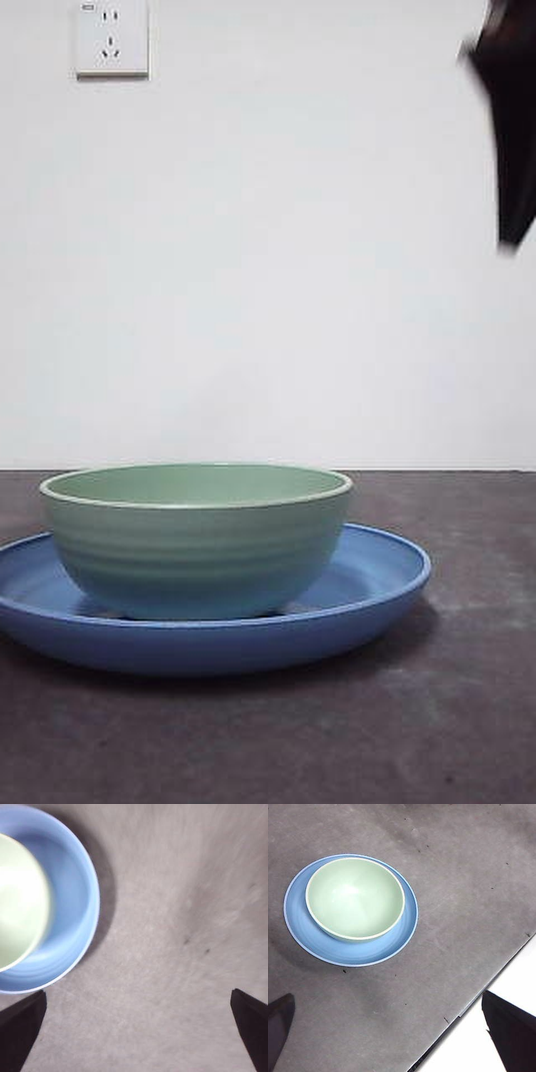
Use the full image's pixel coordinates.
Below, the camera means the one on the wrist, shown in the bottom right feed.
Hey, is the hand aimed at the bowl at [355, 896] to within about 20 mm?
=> No
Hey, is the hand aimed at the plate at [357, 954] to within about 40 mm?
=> No
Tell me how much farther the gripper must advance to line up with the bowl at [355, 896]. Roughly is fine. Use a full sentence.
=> The remaining forward travel before the fingers are even with the bowl at [355, 896] is 0.31 m.
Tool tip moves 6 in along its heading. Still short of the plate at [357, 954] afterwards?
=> Yes
